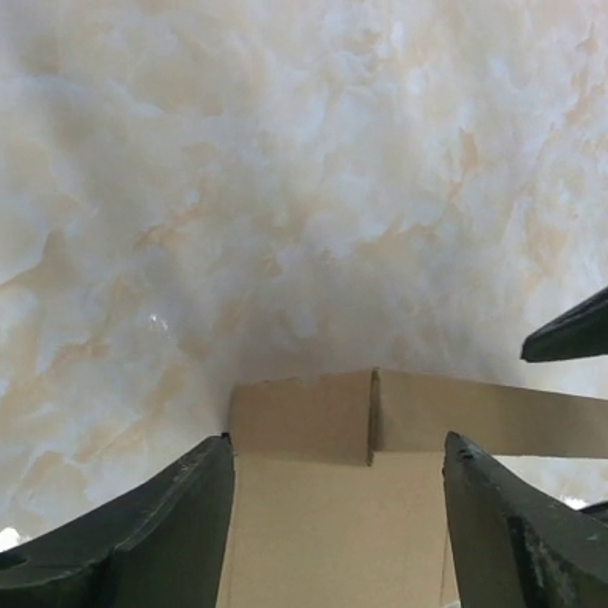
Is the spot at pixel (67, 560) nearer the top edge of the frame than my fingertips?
No.
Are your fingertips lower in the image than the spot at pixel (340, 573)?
No.
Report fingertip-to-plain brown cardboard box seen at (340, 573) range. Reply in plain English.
0.138 metres from the fingertips.
